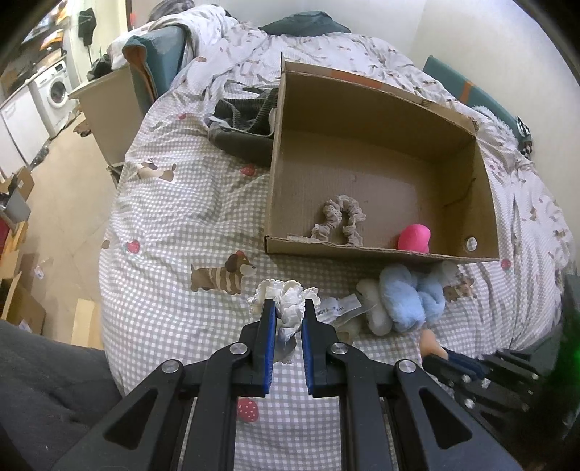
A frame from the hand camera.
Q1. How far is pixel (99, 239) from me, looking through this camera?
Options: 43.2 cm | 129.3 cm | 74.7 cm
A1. 74.7 cm

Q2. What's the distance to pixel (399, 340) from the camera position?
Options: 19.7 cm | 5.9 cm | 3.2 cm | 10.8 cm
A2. 19.7 cm

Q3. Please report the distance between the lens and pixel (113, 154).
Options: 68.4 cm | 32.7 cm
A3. 68.4 cm

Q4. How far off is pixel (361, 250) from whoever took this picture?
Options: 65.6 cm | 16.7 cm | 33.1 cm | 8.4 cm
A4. 16.7 cm

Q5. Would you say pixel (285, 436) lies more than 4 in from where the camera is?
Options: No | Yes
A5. Yes

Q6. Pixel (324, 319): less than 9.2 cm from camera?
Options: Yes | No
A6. No

